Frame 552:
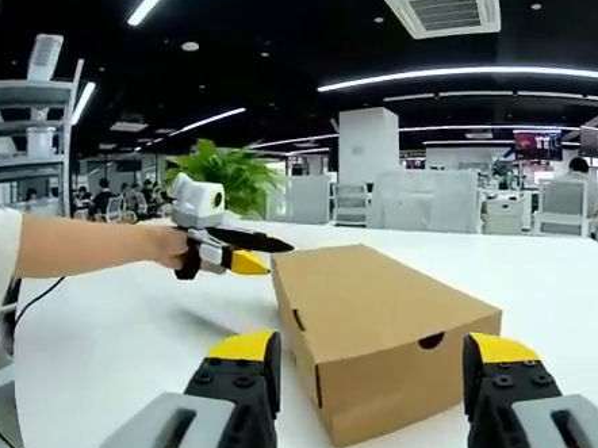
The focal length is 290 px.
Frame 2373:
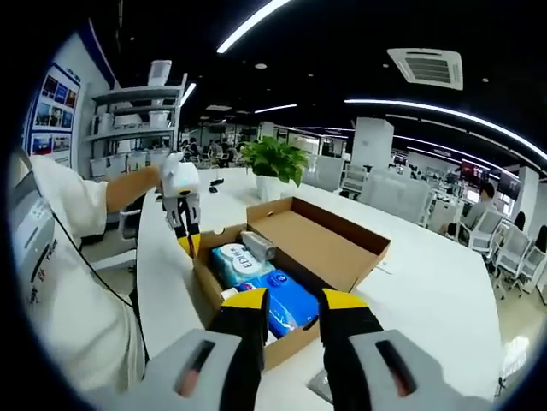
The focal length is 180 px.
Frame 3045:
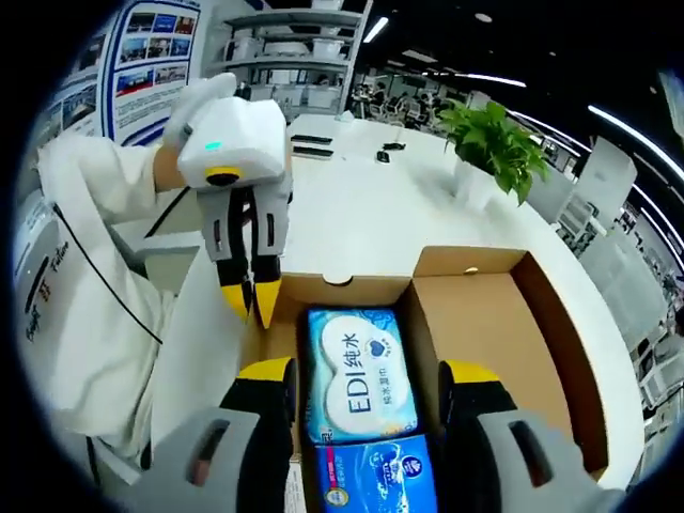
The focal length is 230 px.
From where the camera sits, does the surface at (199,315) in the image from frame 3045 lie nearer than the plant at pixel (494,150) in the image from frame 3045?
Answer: yes
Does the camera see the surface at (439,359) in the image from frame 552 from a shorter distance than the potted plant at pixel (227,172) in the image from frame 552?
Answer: yes
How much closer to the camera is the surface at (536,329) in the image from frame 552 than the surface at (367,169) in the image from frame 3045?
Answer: 38.6 centimeters
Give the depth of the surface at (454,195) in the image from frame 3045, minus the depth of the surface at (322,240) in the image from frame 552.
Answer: -34.4 centimeters
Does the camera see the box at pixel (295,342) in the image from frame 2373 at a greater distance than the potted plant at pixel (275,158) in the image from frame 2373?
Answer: no
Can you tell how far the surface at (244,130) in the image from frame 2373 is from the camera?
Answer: 521.2 centimeters
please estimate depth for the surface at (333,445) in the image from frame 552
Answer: 17.7 centimeters
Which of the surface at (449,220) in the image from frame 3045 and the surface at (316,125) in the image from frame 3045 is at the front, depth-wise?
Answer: the surface at (449,220) in the image from frame 3045
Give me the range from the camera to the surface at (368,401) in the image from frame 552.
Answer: 16.7 centimeters
